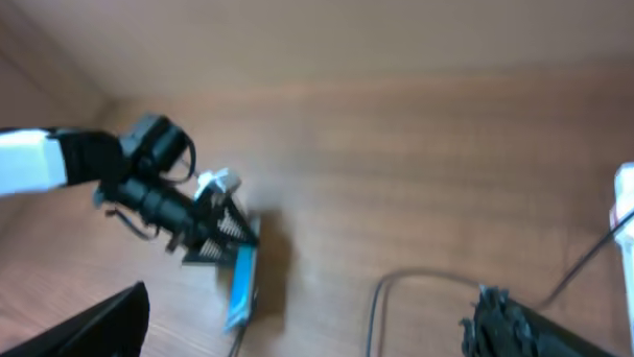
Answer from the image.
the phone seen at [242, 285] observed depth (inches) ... 18.0
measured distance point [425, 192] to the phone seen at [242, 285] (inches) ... 11.1
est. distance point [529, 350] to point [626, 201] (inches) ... 15.0
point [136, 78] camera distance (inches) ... 35.2
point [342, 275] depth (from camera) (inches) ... 17.5
